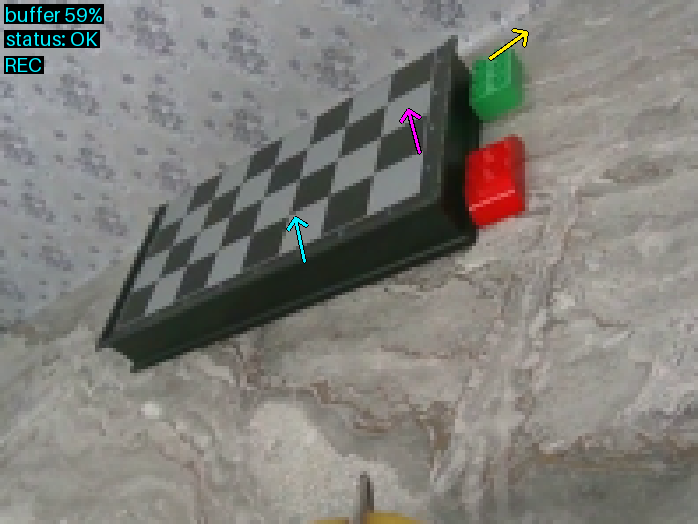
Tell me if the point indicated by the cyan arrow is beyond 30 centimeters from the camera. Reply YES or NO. YES
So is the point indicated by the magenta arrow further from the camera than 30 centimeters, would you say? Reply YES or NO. YES
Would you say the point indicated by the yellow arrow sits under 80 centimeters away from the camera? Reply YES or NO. YES
